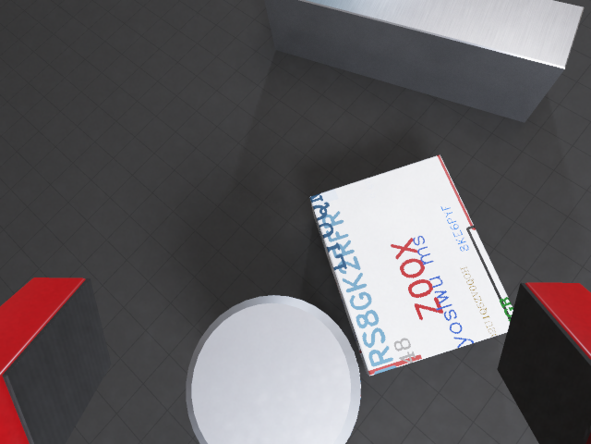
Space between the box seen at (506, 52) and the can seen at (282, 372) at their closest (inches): 8
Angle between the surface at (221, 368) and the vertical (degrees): 90
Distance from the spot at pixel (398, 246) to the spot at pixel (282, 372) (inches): 5
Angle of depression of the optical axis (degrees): 70
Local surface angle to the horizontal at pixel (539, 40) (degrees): 0
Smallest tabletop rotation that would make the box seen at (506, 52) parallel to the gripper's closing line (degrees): 24
